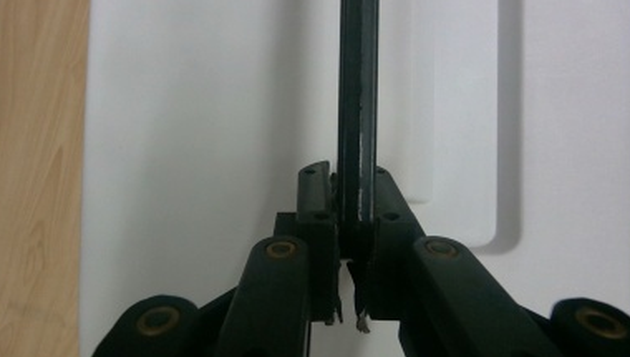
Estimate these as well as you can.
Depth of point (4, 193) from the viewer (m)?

0.337

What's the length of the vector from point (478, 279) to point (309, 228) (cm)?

3.5

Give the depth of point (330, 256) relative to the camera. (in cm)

7.9

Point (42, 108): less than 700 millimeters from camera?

yes

